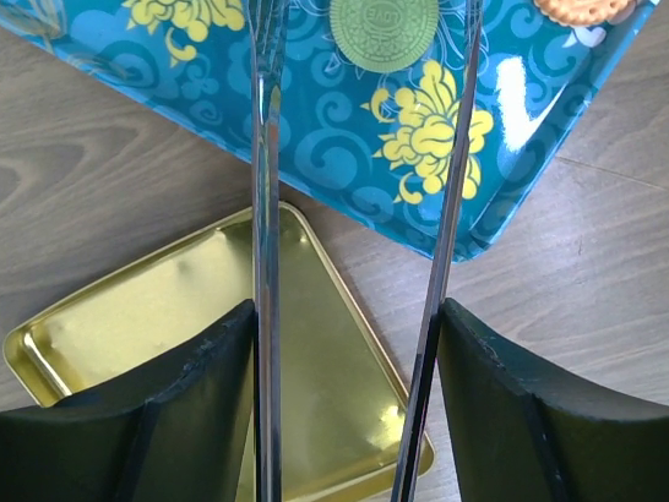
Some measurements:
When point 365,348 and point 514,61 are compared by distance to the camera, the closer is point 514,61.
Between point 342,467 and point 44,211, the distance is 20.9 centimetres.
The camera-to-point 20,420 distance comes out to 4.3 centimetres.
